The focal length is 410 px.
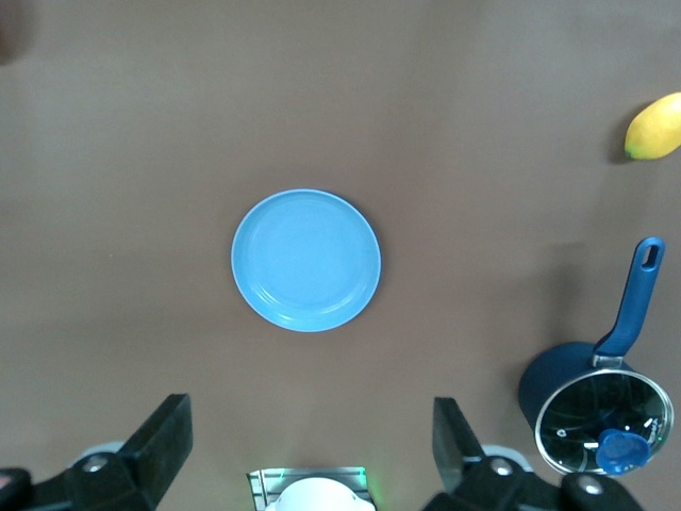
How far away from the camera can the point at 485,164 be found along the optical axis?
0.520 metres

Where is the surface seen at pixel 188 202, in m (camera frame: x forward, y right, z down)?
(0.552, -0.207, -0.073)

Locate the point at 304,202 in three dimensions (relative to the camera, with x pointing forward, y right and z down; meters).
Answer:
(0.539, -0.050, -0.071)

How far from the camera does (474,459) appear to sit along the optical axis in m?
0.112

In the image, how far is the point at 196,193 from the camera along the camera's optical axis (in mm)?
548

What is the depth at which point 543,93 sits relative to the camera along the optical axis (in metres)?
0.492

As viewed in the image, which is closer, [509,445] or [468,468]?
[468,468]

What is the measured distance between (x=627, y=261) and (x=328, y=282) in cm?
40.4

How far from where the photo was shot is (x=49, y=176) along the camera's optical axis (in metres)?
0.550

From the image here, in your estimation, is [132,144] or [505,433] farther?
[505,433]

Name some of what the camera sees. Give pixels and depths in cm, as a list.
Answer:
- blue plate (305, 260): 56.3 cm

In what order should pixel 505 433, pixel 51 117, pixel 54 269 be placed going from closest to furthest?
pixel 51 117 < pixel 54 269 < pixel 505 433

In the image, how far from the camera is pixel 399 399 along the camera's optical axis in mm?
628

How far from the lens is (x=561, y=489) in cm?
9.9

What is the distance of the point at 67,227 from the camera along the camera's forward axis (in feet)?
1.872

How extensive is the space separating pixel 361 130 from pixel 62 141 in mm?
392

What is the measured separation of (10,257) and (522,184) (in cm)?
71.9

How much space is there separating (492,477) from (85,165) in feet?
2.002
